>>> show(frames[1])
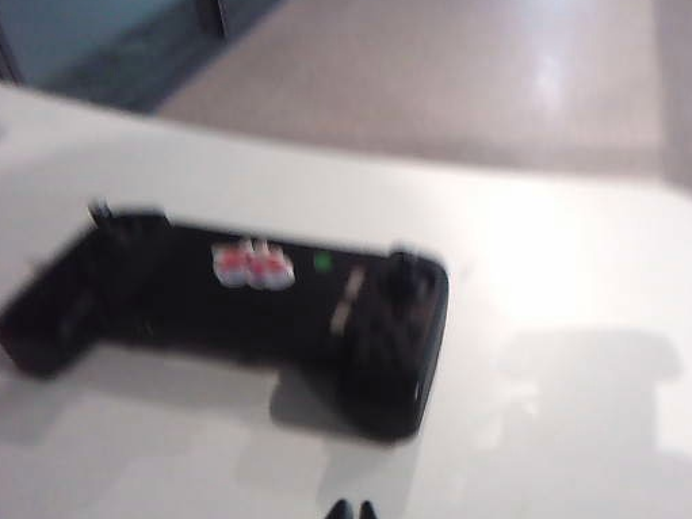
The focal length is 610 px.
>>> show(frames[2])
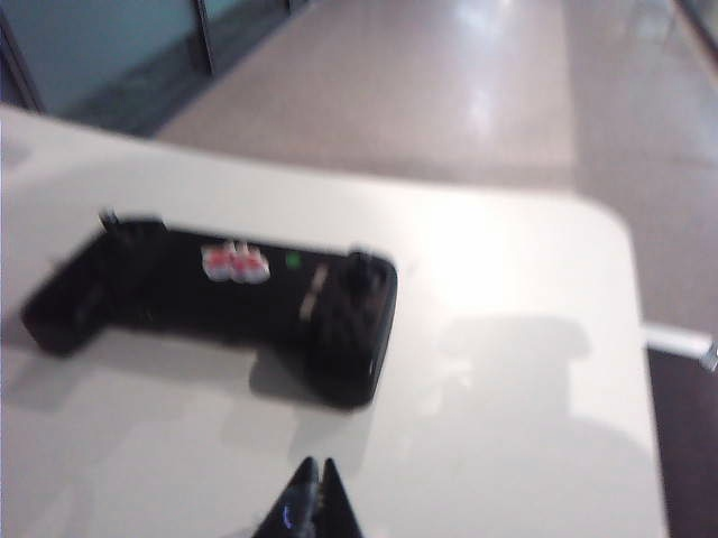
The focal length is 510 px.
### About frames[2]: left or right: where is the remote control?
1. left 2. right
1

